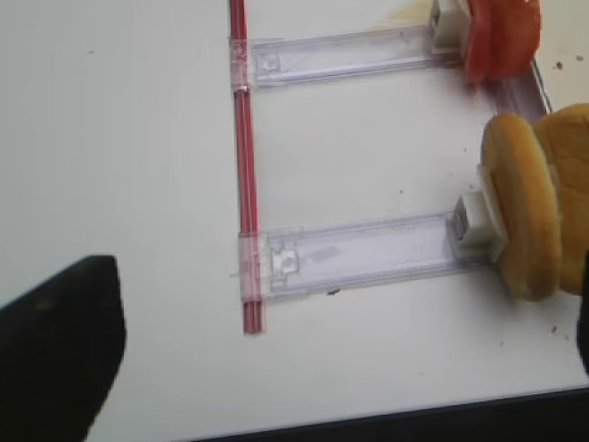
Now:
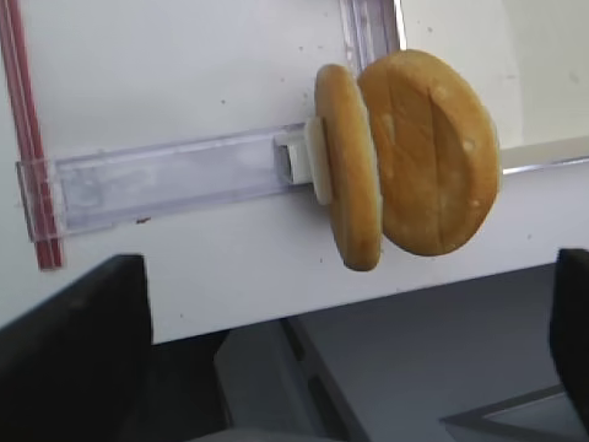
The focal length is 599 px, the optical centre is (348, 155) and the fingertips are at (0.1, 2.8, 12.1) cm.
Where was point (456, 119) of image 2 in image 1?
out of view
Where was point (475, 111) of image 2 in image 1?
out of view
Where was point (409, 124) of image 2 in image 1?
[571, 160]
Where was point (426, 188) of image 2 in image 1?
out of view
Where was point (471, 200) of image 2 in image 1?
out of view
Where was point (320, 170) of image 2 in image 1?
[495, 210]
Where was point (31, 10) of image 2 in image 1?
[260, 129]
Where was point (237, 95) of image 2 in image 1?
[412, 185]
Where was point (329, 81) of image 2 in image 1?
[496, 122]
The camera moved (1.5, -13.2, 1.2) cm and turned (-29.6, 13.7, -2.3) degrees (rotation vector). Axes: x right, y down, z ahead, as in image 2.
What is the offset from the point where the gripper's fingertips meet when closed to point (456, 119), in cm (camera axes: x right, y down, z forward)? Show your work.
In image 1: out of view, so can't triangulate
Depth ≈ 23.9 cm
Right of the camera = (x - centre x) × depth / focal length = (456 - 348) × 23.9 / 599 = 4.3 cm
Down from the camera = (y - centre y) × depth / focal length = (119 - 155) × 23.9 / 599 = -1.4 cm
Offset = (right, down, depth) - fingertips = (4.3, -1.4, 23.9) - (0.1, 2.8, 12.1) = (4.2, -4.2, 11.8) cm
Between the fingers? no
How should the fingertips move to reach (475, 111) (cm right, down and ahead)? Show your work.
In image 1: out of view, so can't triangulate
Depth ≈ 24.1 cm
Right of the camera = (x - centre x) × depth / focal length = (475 - 348) × 24.1 / 599 = 5.1 cm
Down from the camera = (y - centre y) × depth / focal length = (111 - 155) × 24.1 / 599 = -1.8 cm
Offset = (right, down, depth) - fingertips = (5.1, -1.8, 24.1) - (0.1, 2.8, 12.1) = (5.0, -4.6, 12.0) cm
Between the fingers? no
